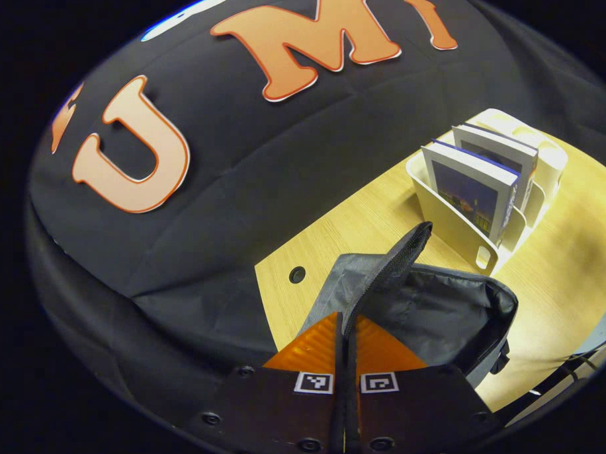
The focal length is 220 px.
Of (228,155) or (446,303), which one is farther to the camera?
(228,155)

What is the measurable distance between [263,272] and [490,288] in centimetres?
64.0

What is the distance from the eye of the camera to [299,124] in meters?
0.425

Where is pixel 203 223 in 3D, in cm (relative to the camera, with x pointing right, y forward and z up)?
(-26.8, 52.3, 1.0)

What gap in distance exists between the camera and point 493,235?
9.82 inches

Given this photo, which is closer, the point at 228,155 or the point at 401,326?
the point at 401,326

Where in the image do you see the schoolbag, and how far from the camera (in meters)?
(421,311), 0.319 meters

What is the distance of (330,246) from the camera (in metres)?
0.599

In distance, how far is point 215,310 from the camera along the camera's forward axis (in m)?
0.749

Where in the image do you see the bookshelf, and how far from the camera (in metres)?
(454, 223), 0.305 metres

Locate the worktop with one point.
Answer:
(553, 278)

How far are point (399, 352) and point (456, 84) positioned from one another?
85.0 cm

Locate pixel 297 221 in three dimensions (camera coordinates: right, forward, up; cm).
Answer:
(-1.8, 65.5, 2.1)

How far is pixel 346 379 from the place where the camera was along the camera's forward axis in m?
0.065

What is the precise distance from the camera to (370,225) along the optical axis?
561mm

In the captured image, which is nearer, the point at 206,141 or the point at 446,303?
the point at 446,303

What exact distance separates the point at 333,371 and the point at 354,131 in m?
0.558

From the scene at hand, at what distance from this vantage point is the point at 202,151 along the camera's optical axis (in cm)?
38.6

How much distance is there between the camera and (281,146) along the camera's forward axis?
1.489 feet

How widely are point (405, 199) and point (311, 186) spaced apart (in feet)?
0.893
